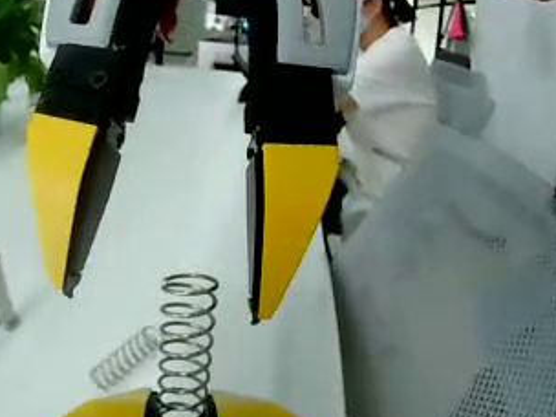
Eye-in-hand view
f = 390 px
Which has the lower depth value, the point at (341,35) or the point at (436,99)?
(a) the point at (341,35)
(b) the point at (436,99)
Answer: a
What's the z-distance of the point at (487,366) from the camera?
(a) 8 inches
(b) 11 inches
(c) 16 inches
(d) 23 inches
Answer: a
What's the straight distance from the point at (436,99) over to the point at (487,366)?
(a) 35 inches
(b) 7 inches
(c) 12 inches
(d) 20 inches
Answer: a
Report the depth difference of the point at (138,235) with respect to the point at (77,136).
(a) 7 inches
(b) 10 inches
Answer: b
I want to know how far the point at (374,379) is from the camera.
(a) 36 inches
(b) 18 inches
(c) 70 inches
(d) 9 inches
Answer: d
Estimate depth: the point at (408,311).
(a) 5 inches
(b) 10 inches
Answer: b
